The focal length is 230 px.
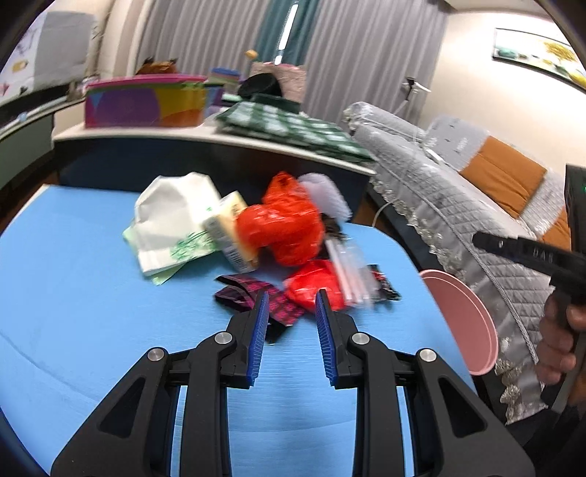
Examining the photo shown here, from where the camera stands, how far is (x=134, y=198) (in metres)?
0.285

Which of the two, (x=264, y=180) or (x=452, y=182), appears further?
(x=452, y=182)

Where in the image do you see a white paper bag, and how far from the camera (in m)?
[172, 216], 0.202 m

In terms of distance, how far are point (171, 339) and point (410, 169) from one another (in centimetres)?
109.1

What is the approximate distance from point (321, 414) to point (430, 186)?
3.036 ft

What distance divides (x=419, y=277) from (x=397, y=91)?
2326mm

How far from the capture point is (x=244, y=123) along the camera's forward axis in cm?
28.5

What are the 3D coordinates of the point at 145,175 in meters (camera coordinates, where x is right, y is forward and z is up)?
(-0.227, 0.283, 0.097)

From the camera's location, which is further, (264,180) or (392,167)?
(392,167)

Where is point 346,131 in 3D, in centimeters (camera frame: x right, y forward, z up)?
(52.8, 202.0, 107.2)

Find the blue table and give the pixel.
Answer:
[92,294]

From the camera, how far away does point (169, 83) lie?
233 mm

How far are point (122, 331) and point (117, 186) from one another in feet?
0.851

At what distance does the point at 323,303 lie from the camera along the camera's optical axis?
103mm

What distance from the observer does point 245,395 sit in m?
0.141

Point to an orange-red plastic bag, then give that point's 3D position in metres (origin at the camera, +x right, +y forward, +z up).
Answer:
(282, 227), at (-0.010, 0.210, 0.011)

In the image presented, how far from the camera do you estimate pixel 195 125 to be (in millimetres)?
305

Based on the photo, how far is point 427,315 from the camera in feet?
0.842

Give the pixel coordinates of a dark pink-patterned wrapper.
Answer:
(253,297)

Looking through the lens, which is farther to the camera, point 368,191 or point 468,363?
point 368,191

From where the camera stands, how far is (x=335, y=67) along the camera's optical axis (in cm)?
162.4

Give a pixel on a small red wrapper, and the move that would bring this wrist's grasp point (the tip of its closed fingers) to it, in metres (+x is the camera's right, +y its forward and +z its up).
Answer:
(311, 283), offset (0.019, 0.089, -0.008)
